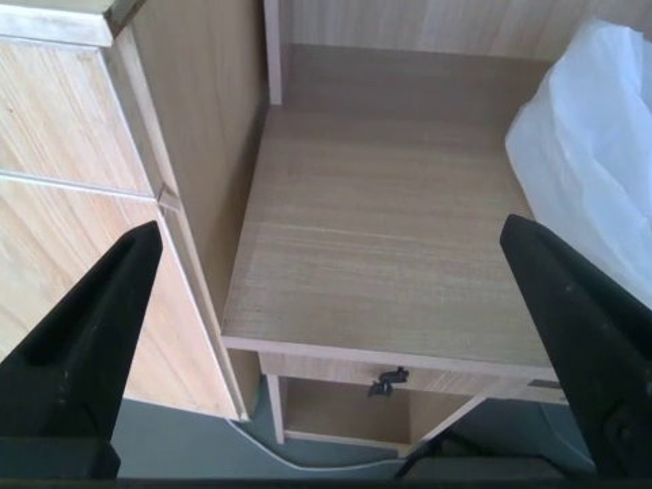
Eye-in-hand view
How far is the point at [625, 372] from me, looking through this camera?
[A] 18 centimeters
[B] 9 centimeters
[C] 2 centimeters
[D] 4 centimeters
B
is the point at [481, 207] nearer to camera compared to the point at [383, 461]
[A] Yes
[B] No
A
Find the distance between the point at [317, 95] and the point at [383, 461].
[A] 176 centimeters
[B] 17 centimeters
[C] 80 centimeters
[D] 36 centimeters
C
Say how far the point at [481, 207] is from the point at [625, 372].
[A] 83 centimeters
[B] 154 centimeters
[C] 45 centimeters
C
Which is farther away in this picture, the point at [639, 246] or the point at [26, 318]?
[A] the point at [639, 246]
[B] the point at [26, 318]
B
Estimate how far from the lens the point at [317, 95] is.
[A] 96 centimeters
[B] 60 centimeters
[C] 152 centimeters
[D] 38 centimeters
B
How far from the point at [639, 246] is the point at [127, 334]?
[A] 43 centimeters
[B] 87 centimeters
[C] 176 centimeters
A
How much distance separates the camera from the point at [127, 334]?
[A] 3 centimeters
[B] 10 centimeters
[C] 6 centimeters
[D] 18 centimeters
B
